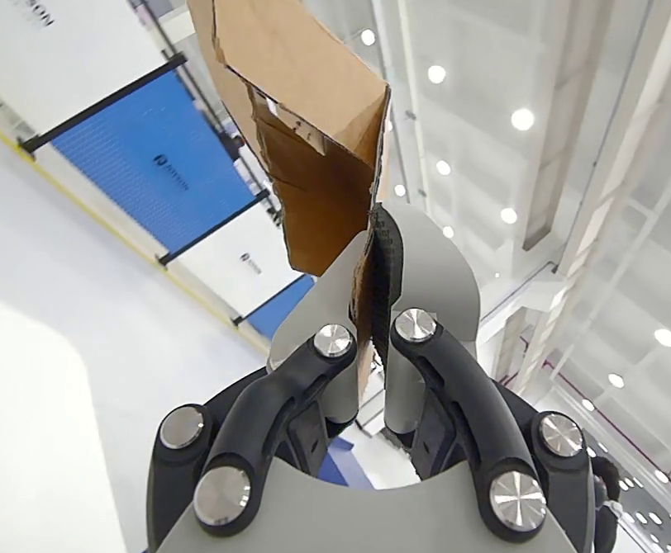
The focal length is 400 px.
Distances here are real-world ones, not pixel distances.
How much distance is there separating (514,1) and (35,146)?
4175 millimetres

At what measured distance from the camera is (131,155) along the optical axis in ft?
10.153

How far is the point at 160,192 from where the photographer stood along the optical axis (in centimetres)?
340.0

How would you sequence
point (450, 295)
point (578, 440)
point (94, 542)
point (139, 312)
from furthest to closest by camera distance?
point (139, 312), point (94, 542), point (450, 295), point (578, 440)

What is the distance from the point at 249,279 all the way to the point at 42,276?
2405mm

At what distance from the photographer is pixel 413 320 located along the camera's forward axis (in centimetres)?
8.6

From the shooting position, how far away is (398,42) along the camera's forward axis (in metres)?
4.644

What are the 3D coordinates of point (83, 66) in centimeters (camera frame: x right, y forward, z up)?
(-159.5, 248.9, 131.3)

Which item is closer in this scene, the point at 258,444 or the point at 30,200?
the point at 258,444

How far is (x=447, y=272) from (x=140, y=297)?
309.5 centimetres

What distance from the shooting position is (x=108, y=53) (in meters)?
2.485

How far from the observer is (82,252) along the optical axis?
255.0 centimetres

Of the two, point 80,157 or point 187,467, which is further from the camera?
point 80,157

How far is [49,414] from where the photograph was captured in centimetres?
42.4

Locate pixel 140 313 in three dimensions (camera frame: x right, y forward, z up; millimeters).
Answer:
(-1266, 2765, -227)

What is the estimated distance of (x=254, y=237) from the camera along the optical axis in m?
4.058

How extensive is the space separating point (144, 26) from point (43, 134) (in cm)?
100.0

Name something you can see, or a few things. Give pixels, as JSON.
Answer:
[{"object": "flattened carton", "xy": [276, 117]}]
